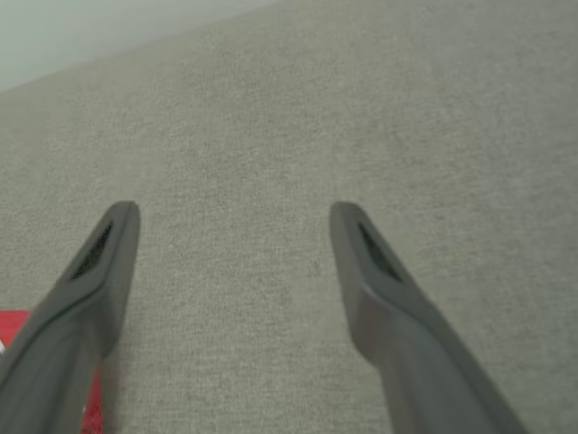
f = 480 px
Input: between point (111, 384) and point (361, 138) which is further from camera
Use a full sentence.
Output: Out of point (111, 384) and point (361, 138), the one further from the camera is point (361, 138).
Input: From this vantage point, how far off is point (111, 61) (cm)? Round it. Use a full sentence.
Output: Relative to the camera, point (111, 61) sits at a depth of 44 centimetres.
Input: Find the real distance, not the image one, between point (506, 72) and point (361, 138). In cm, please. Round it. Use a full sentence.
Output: distance from point (506, 72) to point (361, 138) is roughly 9 centimetres
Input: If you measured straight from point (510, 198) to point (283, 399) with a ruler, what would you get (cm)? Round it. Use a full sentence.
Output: The estimated distance from point (283, 399) to point (510, 198) is 13 centimetres.
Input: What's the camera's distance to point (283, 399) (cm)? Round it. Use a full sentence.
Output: Measured from the camera, point (283, 399) is 20 centimetres away.
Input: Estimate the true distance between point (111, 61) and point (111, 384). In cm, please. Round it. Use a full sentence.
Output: In the real scene, point (111, 61) and point (111, 384) are separated by 33 centimetres, point to point.
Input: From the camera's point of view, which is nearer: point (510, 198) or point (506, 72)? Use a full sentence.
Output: Comparing point (510, 198) and point (506, 72), the smaller distance from the camera belongs to point (510, 198).
